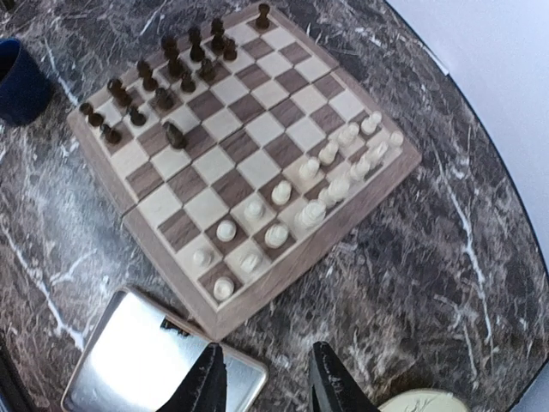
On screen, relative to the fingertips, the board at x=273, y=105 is higher.
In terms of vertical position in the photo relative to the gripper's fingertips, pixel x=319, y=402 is further down.
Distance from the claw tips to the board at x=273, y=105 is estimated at 25 centimeters.
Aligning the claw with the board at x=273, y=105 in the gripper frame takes 1 centimeter to the right and 6 centimeters up.
